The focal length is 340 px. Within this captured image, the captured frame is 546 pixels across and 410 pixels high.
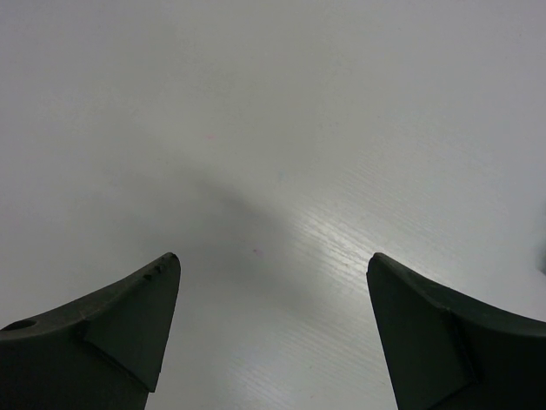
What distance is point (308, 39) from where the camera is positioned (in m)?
0.304

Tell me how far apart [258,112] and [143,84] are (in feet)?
0.346

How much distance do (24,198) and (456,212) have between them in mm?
375

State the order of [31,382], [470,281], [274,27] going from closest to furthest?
[31,382]
[470,281]
[274,27]

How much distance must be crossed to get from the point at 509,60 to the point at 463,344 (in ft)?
1.069

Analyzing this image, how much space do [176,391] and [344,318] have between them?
0.153 metres

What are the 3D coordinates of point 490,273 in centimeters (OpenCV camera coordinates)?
(18.6, 5.9, 28.6)

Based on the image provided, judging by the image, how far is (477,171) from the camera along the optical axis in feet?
0.960

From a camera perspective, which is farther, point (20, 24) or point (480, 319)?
point (20, 24)

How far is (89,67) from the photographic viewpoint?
1.004ft

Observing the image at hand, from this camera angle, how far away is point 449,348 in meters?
0.078

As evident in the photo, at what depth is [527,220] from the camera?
289mm

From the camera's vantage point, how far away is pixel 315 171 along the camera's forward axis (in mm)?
295

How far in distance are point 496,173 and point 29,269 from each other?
0.411 metres

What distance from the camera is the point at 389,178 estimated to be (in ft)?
0.964

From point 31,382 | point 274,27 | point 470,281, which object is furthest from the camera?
point 274,27

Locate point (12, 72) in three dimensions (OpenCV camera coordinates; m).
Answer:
(-0.233, -0.118, 0.307)

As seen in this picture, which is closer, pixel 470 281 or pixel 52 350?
pixel 52 350

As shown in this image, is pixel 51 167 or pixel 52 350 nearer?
pixel 52 350

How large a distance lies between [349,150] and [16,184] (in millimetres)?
292

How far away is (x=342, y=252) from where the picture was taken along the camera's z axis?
0.950 feet

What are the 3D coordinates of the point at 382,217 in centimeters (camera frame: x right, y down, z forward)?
(9.4, 1.0, 29.1)

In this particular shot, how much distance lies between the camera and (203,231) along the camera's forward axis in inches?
11.53
